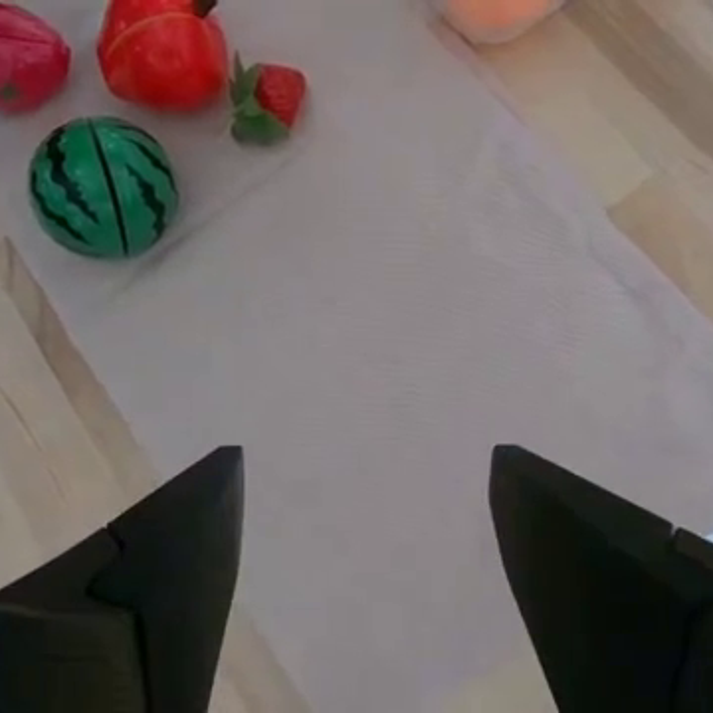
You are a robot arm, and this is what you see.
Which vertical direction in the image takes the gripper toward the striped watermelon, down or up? Up
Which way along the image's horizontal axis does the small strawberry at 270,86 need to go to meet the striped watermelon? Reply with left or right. Left
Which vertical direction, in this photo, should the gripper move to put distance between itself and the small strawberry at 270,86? Down
